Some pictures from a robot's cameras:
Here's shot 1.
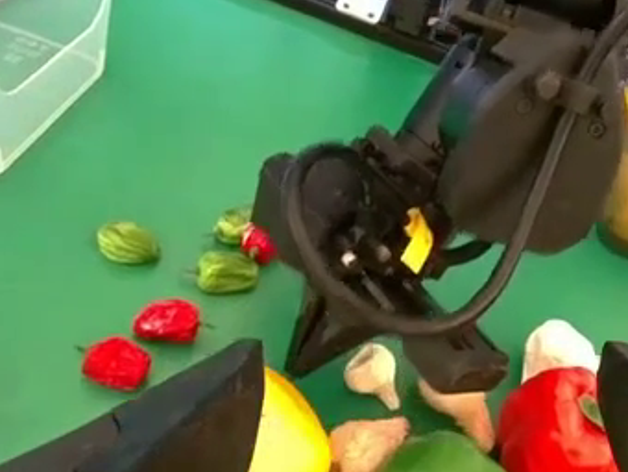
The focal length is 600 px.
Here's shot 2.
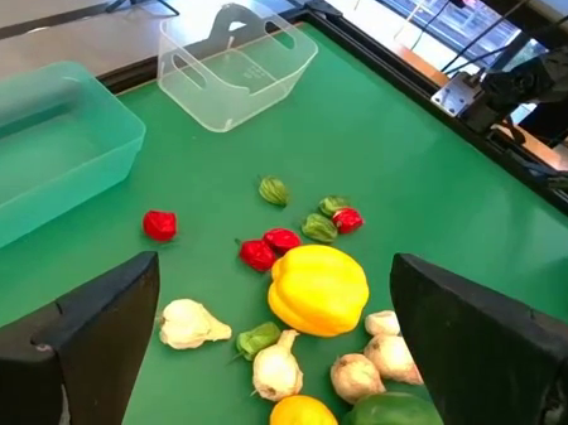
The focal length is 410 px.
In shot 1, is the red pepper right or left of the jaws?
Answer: right
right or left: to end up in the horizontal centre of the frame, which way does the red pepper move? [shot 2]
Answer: right
